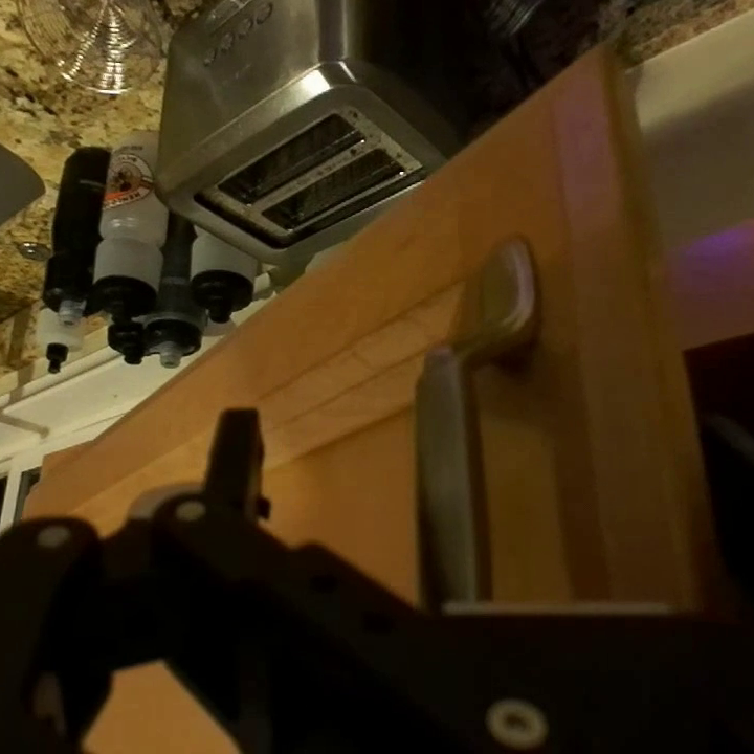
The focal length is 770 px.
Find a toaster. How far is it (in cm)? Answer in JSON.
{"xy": [311, 111], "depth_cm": 60.8}
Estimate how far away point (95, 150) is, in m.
0.95
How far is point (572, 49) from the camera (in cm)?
69.7
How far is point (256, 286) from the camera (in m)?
0.87
